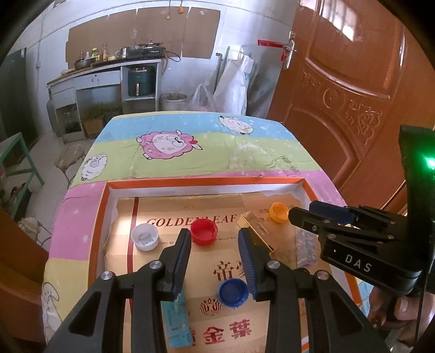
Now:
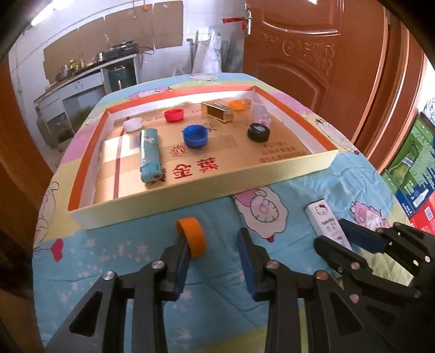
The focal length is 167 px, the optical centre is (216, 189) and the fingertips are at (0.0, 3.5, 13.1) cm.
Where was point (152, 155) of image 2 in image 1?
[181, 322]
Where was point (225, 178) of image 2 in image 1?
out of view
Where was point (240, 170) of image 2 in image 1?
out of view
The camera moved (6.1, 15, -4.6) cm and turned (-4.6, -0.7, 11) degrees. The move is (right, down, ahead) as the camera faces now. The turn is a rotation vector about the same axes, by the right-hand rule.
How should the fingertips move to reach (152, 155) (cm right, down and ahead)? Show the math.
Same point in image 1: (181, 322)
Lens distortion: too large to triangulate
Estimated depth ≈ 16.8 cm
Right of the camera ≈ -6.8 cm
Down from the camera ≈ -3.7 cm
Offset = (right, down, depth) − fingertips = (-6.8, -3.7, 16.8) − (0.0, 3.5, 13.1) = (-6.8, -7.2, 3.7) cm
Between the fingers? no
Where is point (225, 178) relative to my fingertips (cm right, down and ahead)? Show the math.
Same point in image 1: out of view, so can't triangulate
Estimated depth ≈ 13.3 cm
Right of the camera = (x − centre x) × depth / focal length = (225 − 216) × 13.3 / 167 = 0.7 cm
Down from the camera = (y − centre y) × depth / focal length = (178 − 189) × 13.3 / 167 = -0.9 cm
Offset = (right, down, depth) − fingertips = (0.7, -0.9, 13.3) − (0.0, 3.5, 13.1) = (0.7, -4.4, 0.2) cm
Between the fingers? no
